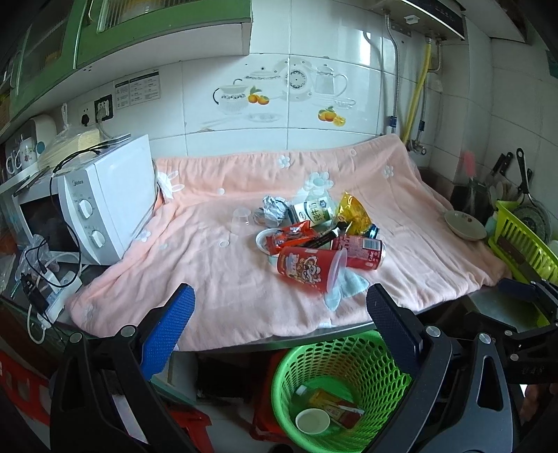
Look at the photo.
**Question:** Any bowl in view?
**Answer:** Yes

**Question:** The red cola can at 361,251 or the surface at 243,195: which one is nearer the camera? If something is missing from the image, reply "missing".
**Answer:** The red cola can at 361,251

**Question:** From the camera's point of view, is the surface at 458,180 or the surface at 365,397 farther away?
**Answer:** The surface at 458,180

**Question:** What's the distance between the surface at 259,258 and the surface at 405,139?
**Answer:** 68.9cm

